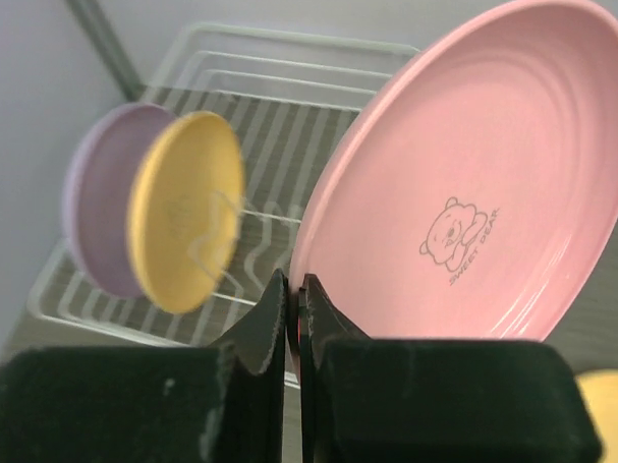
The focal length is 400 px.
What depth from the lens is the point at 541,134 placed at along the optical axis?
18.2 cm

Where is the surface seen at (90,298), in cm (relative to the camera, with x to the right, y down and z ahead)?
(-26.2, 8.1, 47.3)

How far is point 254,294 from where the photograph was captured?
0.461 meters

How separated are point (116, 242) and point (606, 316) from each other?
1.682ft

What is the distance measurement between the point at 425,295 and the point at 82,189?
0.289 meters

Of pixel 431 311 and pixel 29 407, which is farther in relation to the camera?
pixel 431 311

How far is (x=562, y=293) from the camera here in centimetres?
22.3

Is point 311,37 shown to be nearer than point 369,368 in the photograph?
No

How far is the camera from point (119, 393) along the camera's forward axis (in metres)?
0.031

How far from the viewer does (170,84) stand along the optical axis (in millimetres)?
595

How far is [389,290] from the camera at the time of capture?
179mm

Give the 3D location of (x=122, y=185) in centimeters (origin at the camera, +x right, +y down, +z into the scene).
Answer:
(-18.5, -4.6, 39.4)

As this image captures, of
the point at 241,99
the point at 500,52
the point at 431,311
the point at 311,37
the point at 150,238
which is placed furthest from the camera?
the point at 241,99

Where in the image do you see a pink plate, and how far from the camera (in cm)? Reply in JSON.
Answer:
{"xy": [467, 179], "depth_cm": 17.6}

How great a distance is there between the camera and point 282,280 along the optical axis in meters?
0.130

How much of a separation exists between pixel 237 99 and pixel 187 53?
0.298 feet

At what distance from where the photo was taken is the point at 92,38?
0.534 meters

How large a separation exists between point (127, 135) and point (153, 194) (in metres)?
0.086
